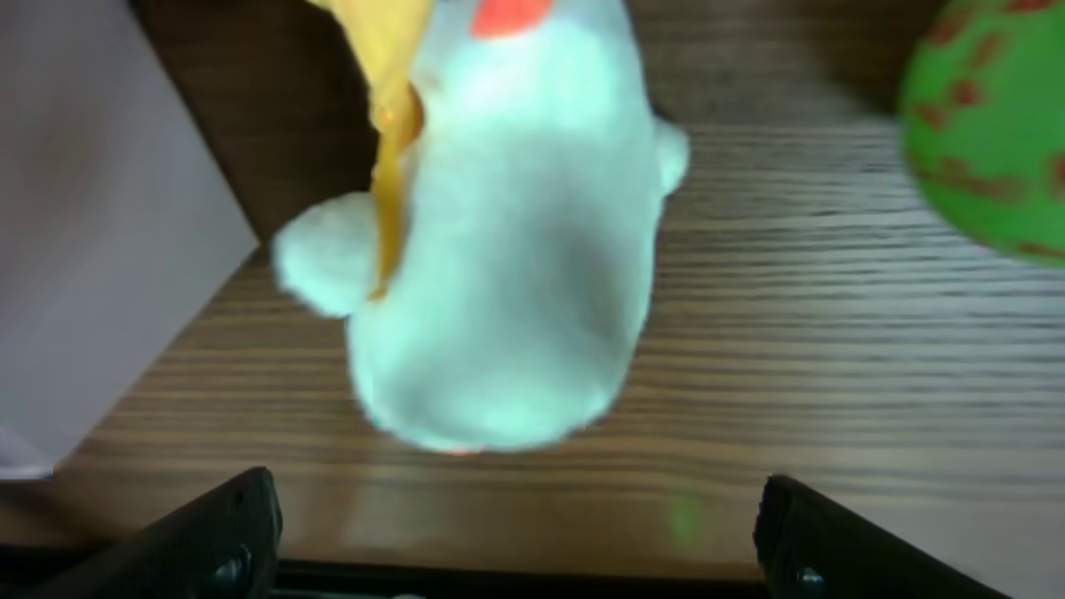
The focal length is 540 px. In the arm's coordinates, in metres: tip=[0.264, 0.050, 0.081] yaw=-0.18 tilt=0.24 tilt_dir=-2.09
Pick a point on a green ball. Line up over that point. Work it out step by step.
Green ball: at (982, 105)
Going straight down, the gripper lands at: (533, 429)
Gap right in the picture ~ 0.074 m
Gap up in the picture ~ 0.056 m
Picture right, in the arm's axes = (cos(yaw), sin(yaw)) = (cos(-0.18), sin(-0.18)) = (0.984, -0.179)
Picture up, in the arm's axes = (-sin(yaw), cos(yaw)) = (0.179, 0.984)
Move = gap right * picture right + gap up * picture up = 0.074 * (0.984, -0.179) + 0.056 * (0.179, 0.984) = (0.083, 0.042) m
Goal = tip + move = (0.264, 0.050) + (0.083, 0.042) = (0.347, 0.092) m
Length of the move = sqrt(0.083**2 + 0.042**2) = 0.093 m
Lined up before the move (within 0.02 m)? 0.093 >= 0.02, so no
